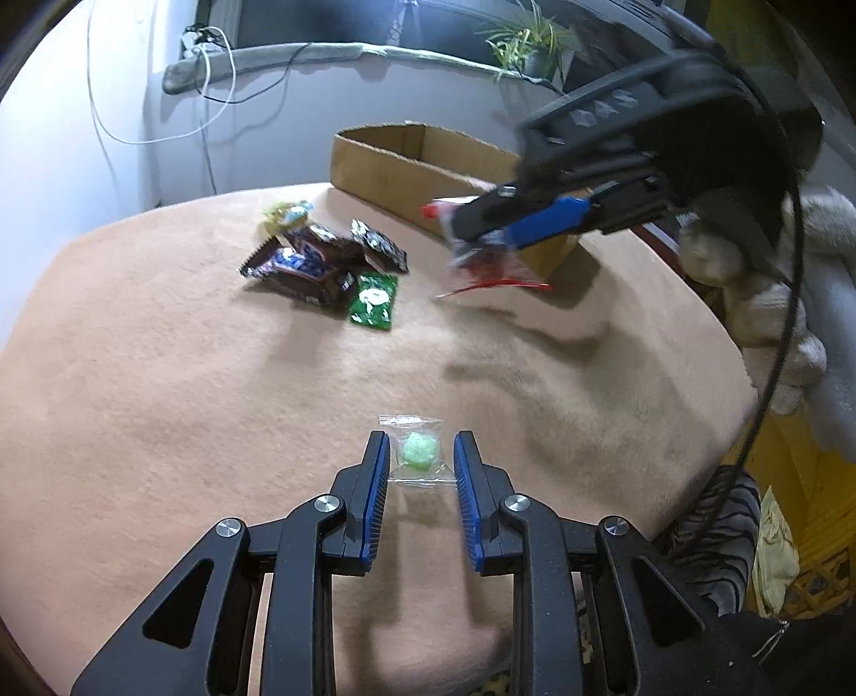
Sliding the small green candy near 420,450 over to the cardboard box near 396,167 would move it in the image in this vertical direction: up.
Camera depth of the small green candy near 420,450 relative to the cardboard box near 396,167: closer.
